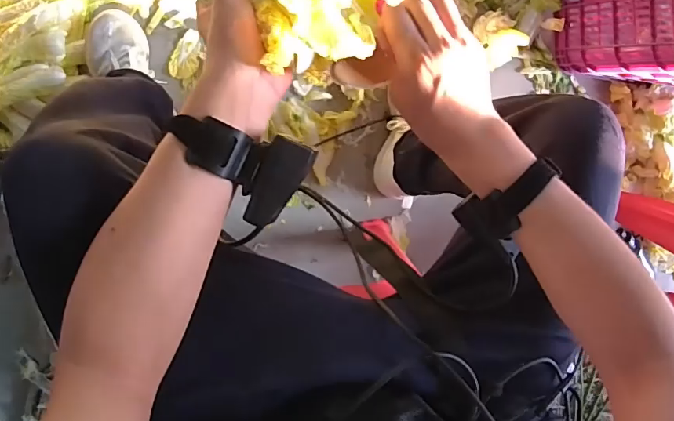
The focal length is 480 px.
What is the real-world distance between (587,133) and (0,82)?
93.3 centimetres

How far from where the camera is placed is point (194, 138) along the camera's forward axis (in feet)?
1.065

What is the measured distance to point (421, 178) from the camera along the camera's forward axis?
2.732 ft

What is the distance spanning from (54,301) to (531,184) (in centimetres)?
39.5

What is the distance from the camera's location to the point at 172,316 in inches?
13.01

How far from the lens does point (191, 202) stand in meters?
0.324

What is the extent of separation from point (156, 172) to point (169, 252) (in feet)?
0.191

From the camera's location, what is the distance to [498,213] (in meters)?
0.378

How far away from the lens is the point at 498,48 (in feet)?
3.077

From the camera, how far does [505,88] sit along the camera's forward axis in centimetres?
100.9

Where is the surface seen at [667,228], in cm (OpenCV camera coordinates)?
(74.5, 6.2, 90.1)

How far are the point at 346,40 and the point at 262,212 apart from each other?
0.466 ft

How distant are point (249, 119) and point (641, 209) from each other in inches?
39.53

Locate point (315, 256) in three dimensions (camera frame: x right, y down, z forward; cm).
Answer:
(-4.3, 9.4, 97.7)

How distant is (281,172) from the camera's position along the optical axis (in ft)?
1.149

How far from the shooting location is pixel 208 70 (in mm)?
335

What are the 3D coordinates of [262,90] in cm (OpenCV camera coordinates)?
(-5.6, -8.9, 34.8)
